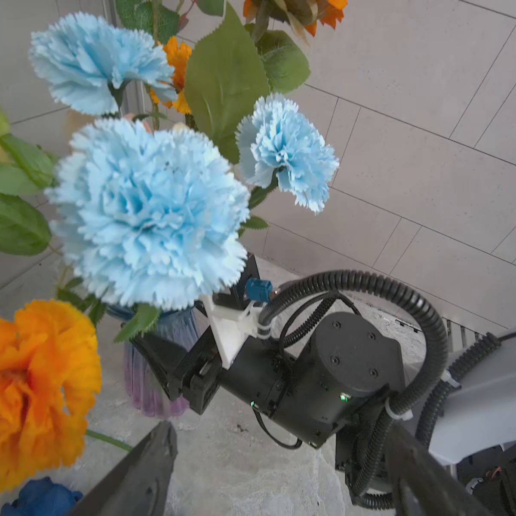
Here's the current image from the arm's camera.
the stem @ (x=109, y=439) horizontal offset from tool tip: left 20.8 centimetres
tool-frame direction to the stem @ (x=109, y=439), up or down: down
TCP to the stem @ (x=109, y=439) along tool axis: 16.0 centimetres
